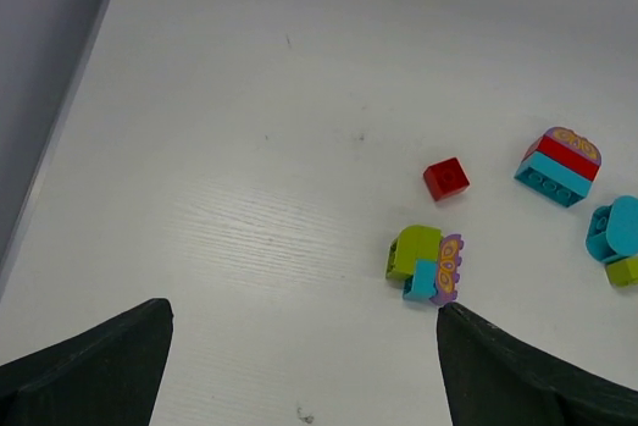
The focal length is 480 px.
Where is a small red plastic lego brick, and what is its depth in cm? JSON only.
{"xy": [447, 181], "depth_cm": 45.5}
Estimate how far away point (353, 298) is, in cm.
44.0
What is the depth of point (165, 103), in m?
0.473
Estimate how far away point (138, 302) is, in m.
0.422
